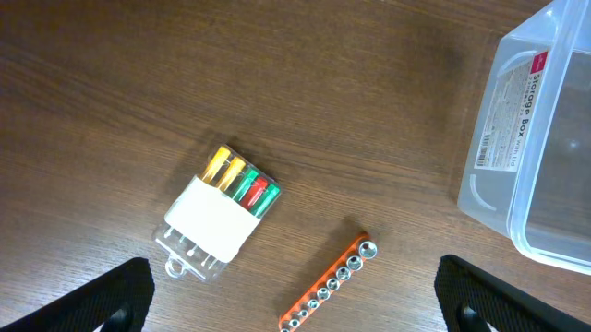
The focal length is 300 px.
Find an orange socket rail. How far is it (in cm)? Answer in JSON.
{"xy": [292, 314], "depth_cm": 27.5}
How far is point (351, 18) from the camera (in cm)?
27.3
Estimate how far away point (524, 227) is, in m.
0.18
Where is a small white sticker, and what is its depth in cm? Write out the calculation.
Position in the image: (503, 136)
Endpoints: (495, 169), (523, 62)
Size in pixels = √((523 − 495)² + (169 − 62)²) = 111 px
Actual size ≈ 8.0 cm
Distance from the camera = focal length × actual size ÷ size in pixels = 300 × 8.0 ÷ 111 = 21.6 cm
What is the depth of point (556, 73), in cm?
17.4
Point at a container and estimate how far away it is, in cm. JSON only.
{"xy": [526, 180], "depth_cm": 17.6}
